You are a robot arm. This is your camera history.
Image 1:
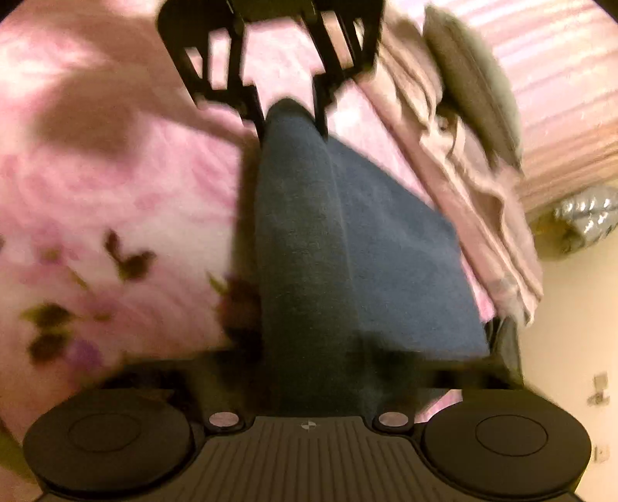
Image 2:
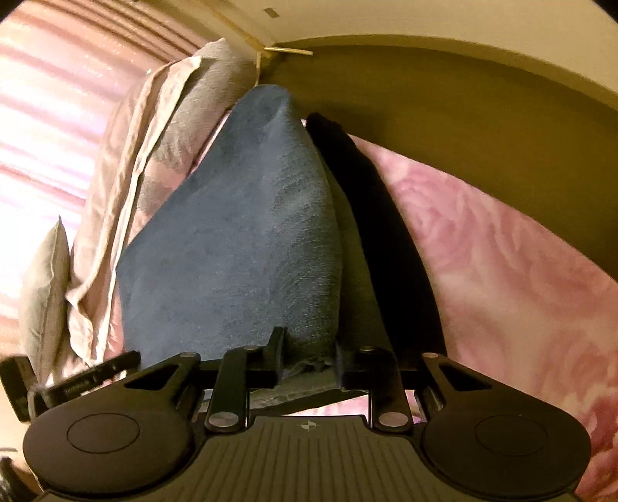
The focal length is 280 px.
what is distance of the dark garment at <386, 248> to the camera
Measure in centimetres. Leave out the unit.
23.5

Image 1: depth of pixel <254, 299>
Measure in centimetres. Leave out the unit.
18.1

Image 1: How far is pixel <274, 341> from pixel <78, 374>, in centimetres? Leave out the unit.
9.0

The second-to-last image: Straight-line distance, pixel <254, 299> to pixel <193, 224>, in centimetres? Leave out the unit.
5.9

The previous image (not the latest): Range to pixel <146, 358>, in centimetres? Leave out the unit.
11.9

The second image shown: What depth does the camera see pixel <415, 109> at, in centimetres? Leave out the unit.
87.3

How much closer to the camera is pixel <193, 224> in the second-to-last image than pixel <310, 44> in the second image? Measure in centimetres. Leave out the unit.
110.9

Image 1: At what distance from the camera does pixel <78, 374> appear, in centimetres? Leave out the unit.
9.2

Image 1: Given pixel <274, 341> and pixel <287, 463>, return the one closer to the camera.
pixel <287, 463>

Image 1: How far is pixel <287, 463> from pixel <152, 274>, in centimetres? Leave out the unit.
12.0

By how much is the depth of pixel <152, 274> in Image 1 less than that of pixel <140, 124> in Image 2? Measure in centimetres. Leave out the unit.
31.9

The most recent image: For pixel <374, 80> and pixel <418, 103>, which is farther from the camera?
pixel <374, 80>

